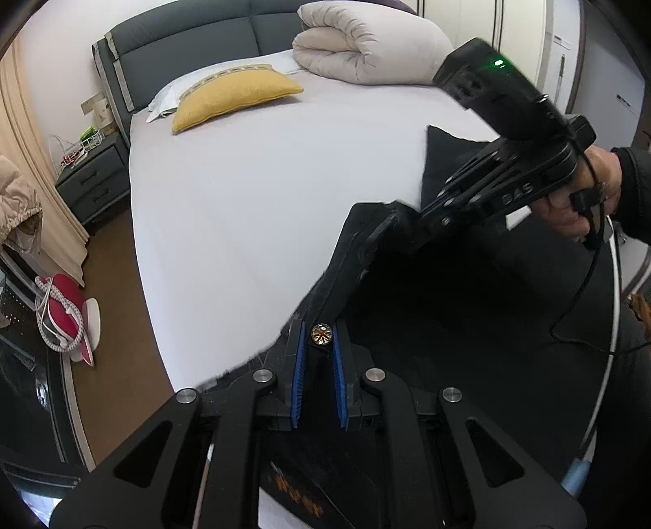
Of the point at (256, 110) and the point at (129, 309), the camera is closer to the point at (256, 110).
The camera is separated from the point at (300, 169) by 43.9 centimetres.
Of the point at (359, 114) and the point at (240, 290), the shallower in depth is the point at (240, 290).
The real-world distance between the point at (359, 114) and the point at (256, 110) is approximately 34.2 centimetres.
